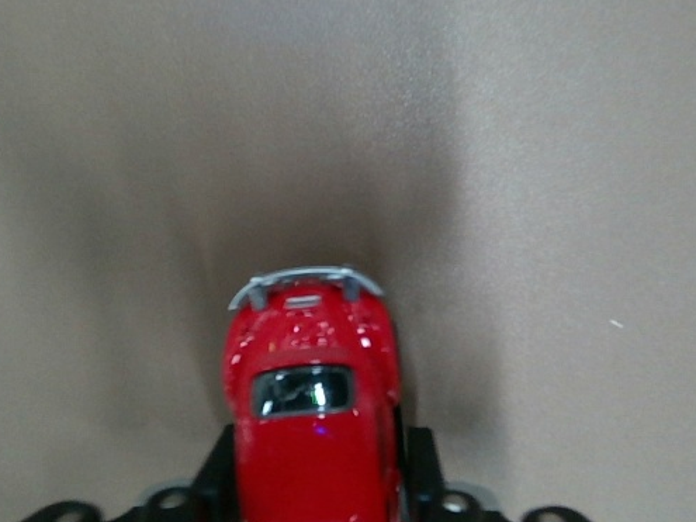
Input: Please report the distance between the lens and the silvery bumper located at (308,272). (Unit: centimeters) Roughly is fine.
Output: About 15 cm.
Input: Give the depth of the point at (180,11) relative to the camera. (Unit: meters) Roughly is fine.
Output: About 0.14 m.
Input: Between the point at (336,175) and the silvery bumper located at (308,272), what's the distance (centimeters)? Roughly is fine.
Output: About 3 cm.
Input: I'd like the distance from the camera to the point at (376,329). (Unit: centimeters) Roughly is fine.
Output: About 14 cm.
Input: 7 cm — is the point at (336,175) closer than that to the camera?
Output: No.
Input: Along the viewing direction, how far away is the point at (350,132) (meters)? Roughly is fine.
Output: About 0.15 m.
